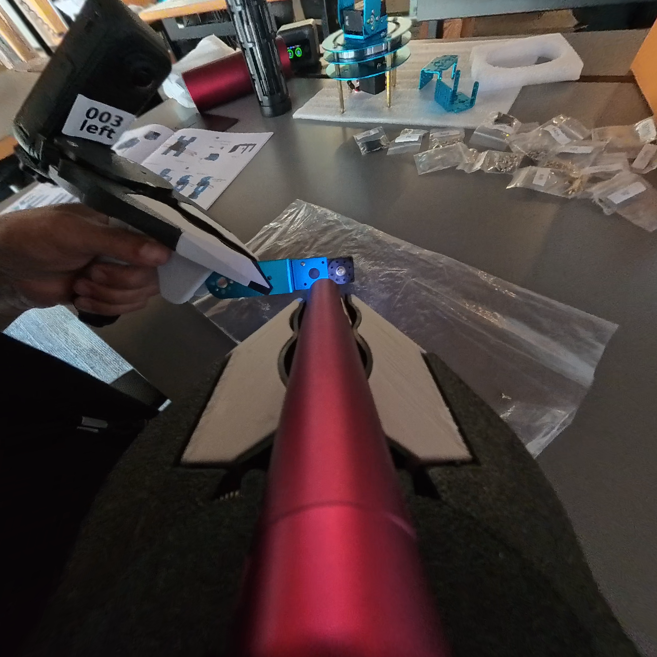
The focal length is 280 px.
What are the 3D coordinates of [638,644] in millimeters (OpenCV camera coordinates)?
(130, 132, 115)

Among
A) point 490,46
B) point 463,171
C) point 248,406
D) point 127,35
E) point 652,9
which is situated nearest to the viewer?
point 248,406

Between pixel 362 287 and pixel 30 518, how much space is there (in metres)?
0.24

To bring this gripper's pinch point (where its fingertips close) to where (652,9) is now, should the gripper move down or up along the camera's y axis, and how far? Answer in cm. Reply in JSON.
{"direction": "up", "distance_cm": 87.6}

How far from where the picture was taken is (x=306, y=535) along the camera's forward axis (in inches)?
1.65

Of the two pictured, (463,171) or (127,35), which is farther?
(463,171)

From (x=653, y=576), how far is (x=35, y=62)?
243.3 cm

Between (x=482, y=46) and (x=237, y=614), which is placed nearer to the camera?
(x=237, y=614)

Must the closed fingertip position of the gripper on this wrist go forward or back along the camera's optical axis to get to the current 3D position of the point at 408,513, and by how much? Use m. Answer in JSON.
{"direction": "back", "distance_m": 0.102}

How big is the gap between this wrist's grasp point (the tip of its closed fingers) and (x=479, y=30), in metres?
2.75

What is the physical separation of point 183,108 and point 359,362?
29.61 inches

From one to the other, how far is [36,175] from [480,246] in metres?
0.35

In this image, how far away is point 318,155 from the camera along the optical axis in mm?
379

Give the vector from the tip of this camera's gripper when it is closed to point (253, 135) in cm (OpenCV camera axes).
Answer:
(-12.1, -30.0, 29.7)

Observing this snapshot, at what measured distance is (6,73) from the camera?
50.40 inches

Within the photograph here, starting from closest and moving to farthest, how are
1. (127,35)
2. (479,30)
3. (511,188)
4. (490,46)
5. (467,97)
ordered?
(127,35) < (511,188) < (467,97) < (490,46) < (479,30)

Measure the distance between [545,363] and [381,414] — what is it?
0.551ft

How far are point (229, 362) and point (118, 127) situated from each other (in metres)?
0.22

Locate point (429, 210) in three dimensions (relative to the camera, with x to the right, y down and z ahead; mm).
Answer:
(103, -119, 280)

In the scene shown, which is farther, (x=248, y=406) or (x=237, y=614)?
(x=248, y=406)

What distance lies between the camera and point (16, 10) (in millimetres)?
2779

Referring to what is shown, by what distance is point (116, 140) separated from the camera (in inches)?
8.16

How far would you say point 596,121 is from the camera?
305 millimetres

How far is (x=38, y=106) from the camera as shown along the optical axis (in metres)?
0.17

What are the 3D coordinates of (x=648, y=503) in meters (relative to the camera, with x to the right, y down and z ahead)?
(0.159, 0.087, 0.137)

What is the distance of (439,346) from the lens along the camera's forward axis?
0.660 feet

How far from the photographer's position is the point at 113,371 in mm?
1229
